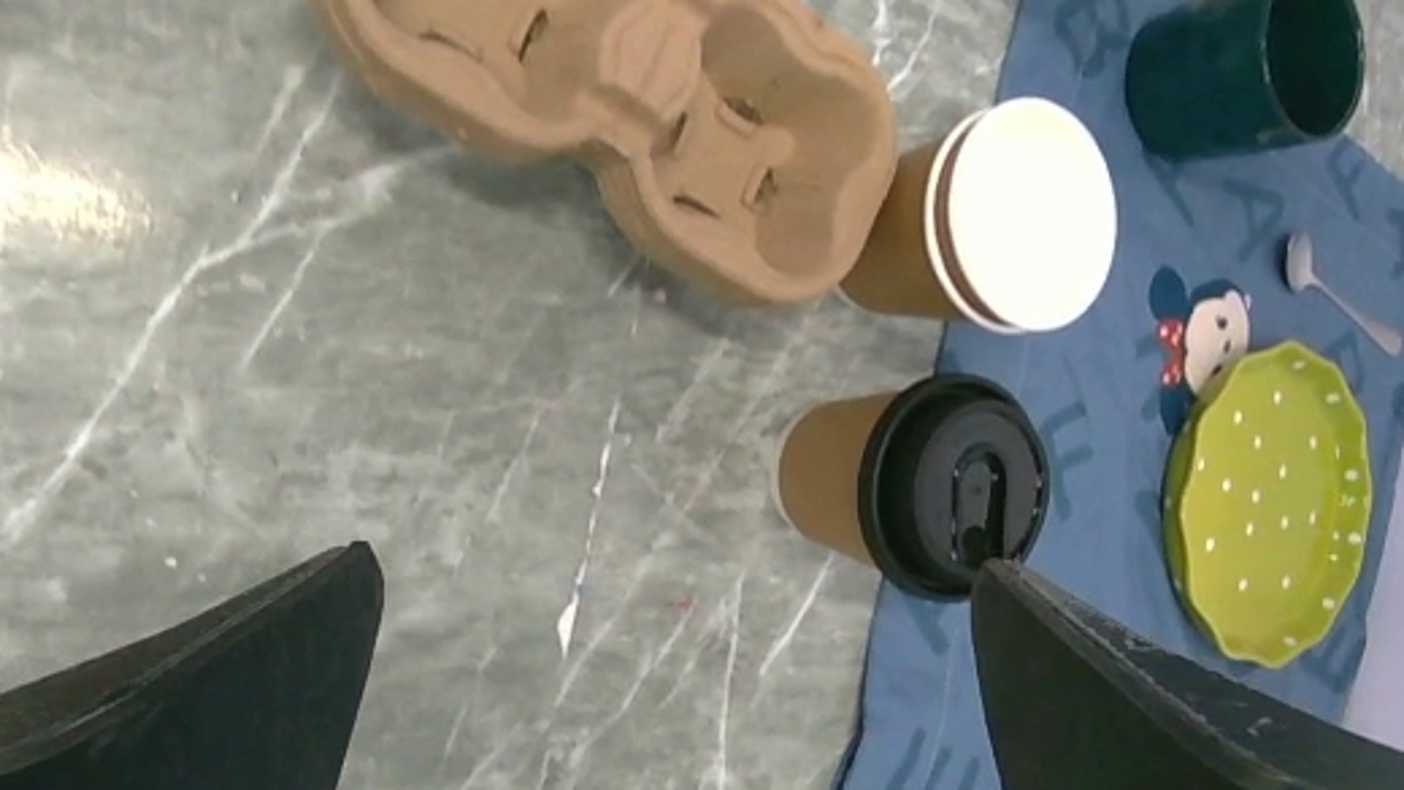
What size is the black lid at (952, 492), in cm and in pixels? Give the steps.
True size ≈ 8.5 cm
Edge pixels: (952, 374), (952, 599)
Size in pixels = 599 − 374 = 225 px
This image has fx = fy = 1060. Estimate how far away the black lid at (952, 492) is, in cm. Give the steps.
Distance from the camera = focal length × true size / size in pixels = 1060 × 8.5 / 225 = 40.0 cm
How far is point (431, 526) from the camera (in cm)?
40.2
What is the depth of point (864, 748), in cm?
50.2
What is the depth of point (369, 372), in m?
0.39
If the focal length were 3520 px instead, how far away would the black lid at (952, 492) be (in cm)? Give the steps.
Distance from the camera = focal length × true size / size in pixels = 3520 × 8.5 / 225 = 133.0 cm
